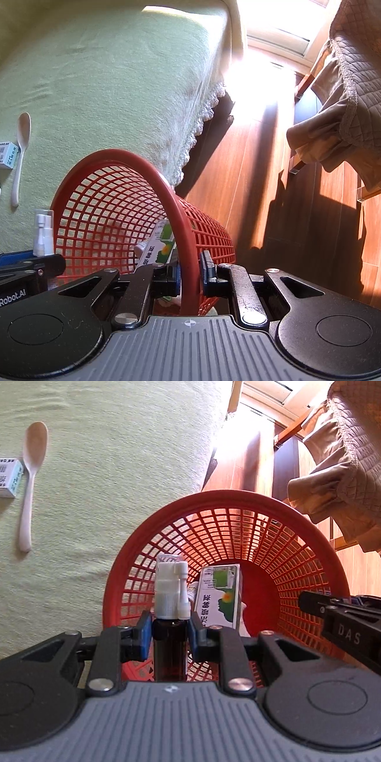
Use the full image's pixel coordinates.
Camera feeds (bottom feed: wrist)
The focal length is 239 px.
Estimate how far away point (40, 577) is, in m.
0.226
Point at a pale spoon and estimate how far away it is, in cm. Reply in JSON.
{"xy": [32, 483], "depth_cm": 23.0}
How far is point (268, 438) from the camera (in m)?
0.953
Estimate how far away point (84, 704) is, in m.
0.053
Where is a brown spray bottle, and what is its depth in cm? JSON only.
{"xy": [169, 649], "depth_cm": 12.9}
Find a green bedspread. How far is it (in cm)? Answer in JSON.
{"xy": [101, 451], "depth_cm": 26.1}
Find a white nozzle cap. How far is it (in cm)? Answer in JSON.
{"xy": [169, 589], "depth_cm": 13.1}
